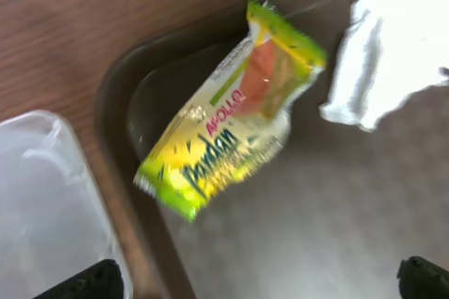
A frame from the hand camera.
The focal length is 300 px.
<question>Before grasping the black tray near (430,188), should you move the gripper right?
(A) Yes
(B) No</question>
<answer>(A)</answer>
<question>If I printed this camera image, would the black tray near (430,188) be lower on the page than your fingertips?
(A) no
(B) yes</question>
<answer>(A)</answer>
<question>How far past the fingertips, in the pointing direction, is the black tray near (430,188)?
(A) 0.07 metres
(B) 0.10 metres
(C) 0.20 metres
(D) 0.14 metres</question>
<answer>(B)</answer>
